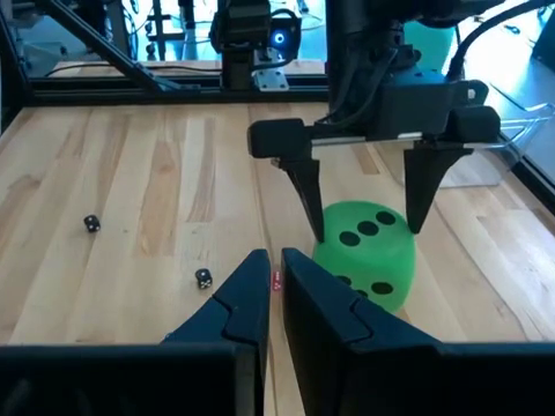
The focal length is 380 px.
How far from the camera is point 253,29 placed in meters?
0.55

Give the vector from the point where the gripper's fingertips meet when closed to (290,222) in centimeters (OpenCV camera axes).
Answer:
(1.3, -0.2, 32.5)

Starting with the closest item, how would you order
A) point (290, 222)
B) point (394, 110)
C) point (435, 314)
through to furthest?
point (394, 110)
point (435, 314)
point (290, 222)

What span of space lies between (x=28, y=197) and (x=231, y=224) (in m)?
0.25

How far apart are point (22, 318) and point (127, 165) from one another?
235mm

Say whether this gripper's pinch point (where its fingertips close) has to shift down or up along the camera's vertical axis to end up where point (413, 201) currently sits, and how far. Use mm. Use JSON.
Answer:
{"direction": "up", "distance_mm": 24}

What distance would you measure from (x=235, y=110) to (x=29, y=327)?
0.43 metres

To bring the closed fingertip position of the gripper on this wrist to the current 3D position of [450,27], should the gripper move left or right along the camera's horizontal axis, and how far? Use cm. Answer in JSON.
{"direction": "right", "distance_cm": 10.7}

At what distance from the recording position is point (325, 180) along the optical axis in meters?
0.50

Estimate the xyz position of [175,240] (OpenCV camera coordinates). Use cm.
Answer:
(-11.1, 3.5, 40.0)

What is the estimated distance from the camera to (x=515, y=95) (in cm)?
274.7

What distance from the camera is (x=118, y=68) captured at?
22.29 inches

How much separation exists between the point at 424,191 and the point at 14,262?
39.3 cm

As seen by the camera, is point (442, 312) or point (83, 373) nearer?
point (83, 373)

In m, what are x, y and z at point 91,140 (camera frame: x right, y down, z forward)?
(-0.271, -0.099, 0.530)

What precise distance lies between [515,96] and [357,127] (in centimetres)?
300.9

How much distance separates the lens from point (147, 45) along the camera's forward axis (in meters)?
2.74

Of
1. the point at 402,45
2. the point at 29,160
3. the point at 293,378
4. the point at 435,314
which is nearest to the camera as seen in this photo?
the point at 402,45

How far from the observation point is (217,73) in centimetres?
67.4

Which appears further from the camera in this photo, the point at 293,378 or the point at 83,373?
the point at 293,378

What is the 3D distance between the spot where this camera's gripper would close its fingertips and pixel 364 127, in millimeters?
204

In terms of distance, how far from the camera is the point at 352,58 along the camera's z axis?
27.1 centimetres

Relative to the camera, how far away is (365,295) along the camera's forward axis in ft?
1.04

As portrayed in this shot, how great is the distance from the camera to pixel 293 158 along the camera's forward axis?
0.902 ft

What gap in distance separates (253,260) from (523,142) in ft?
1.68

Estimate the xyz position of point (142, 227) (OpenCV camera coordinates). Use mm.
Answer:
(-151, 21, 412)
